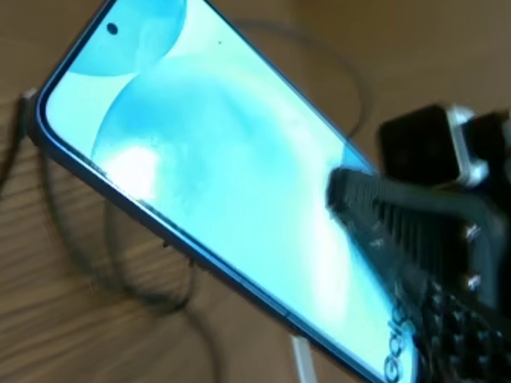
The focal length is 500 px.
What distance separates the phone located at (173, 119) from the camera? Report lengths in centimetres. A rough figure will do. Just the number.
14

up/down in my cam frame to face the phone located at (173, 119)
up

